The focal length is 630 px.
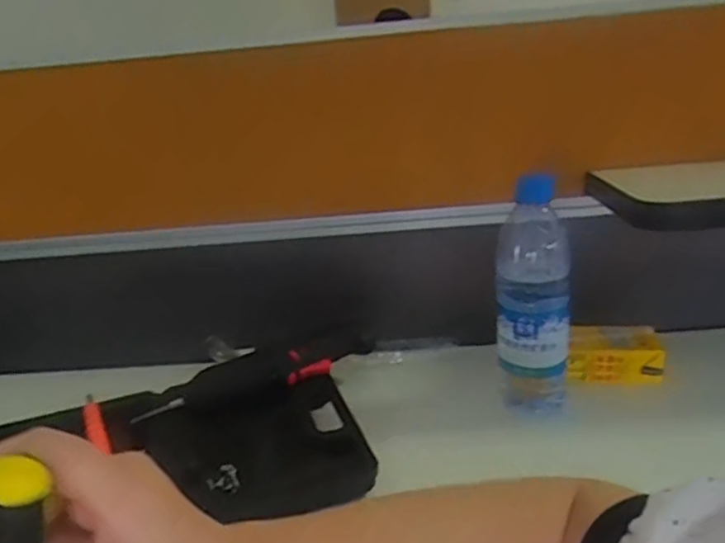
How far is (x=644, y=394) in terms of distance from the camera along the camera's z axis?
61.1cm

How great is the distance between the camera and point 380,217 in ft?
2.214

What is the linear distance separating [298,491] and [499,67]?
16.41 inches

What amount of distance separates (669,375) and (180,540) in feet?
1.704

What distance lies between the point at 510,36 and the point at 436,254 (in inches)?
9.53

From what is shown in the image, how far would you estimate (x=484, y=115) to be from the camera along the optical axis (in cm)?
69.2

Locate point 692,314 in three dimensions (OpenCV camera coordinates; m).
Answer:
(0.371, 0.049, 0.711)

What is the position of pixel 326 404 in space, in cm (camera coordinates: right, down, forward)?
(-3.4, 12.8, 60.5)

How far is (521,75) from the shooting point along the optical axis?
56.9 centimetres

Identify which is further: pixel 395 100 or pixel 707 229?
pixel 395 100

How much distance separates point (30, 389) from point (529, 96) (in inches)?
24.25

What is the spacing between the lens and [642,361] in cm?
61.3

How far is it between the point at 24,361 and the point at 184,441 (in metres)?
0.423

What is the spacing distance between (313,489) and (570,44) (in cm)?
39.7

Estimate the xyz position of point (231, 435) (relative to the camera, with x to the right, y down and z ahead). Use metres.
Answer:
(-0.119, 0.148, 0.573)

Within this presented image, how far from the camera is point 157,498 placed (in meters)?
0.247

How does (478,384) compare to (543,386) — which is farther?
(478,384)

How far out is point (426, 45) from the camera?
670 millimetres

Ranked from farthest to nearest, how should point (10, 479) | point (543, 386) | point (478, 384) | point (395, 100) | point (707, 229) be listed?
point (395, 100), point (478, 384), point (543, 386), point (707, 229), point (10, 479)

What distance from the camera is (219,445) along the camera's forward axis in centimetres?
56.5

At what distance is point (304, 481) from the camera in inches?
20.56

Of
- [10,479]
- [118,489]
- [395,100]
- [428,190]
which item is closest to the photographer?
[10,479]

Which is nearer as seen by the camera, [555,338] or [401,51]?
[555,338]
